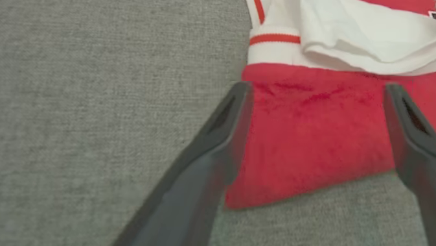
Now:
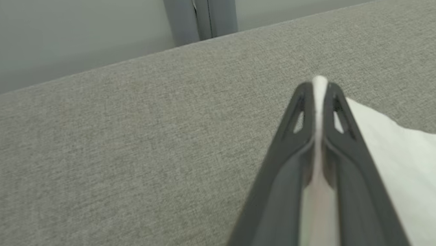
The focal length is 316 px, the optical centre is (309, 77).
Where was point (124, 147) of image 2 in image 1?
out of view
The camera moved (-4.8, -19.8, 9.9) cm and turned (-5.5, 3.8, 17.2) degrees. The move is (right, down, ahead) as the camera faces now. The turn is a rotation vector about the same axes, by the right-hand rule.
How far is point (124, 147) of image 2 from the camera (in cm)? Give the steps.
Same point in image 1: out of view, so can't triangulate
Depth by eye ≈ 15.6 cm
